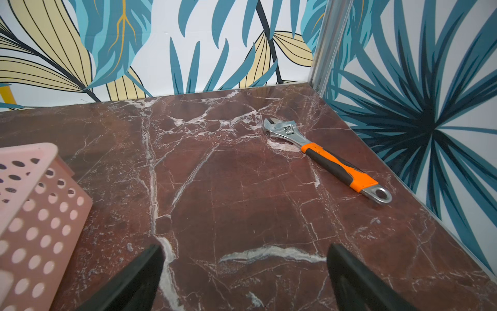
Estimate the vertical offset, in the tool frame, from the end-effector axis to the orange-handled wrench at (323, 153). The gripper should go 2.6 centimeters down.
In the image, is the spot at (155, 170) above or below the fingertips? In the image, the spot at (155, 170) is above the fingertips.
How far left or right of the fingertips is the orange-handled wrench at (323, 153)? It comes to 11.4 centimeters right.
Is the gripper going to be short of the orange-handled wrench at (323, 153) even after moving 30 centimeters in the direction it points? no
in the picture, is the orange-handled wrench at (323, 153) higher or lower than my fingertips The orange-handled wrench at (323, 153) is higher in the picture.
